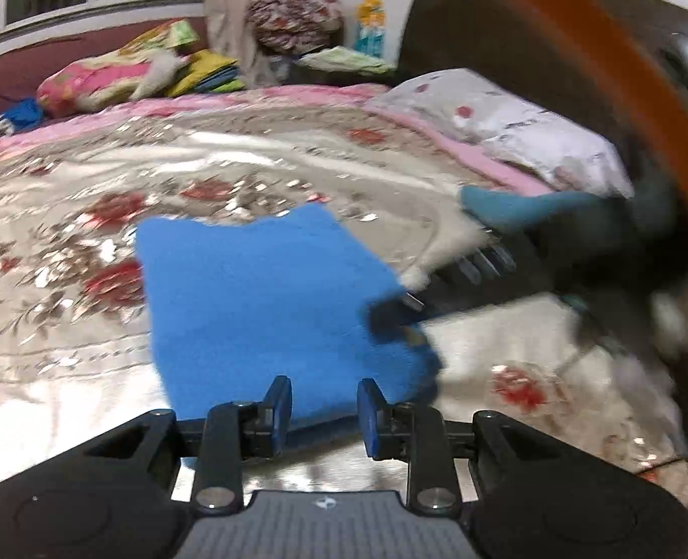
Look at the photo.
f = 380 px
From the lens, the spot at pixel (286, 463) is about 19.6 cm away.
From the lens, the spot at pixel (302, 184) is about 53.6 cm away.
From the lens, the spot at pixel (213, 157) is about 57.3 cm away.
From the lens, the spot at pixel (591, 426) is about 24.8 cm away.
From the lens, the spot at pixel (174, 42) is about 139.7 cm away.
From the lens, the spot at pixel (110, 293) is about 29.1 cm away.
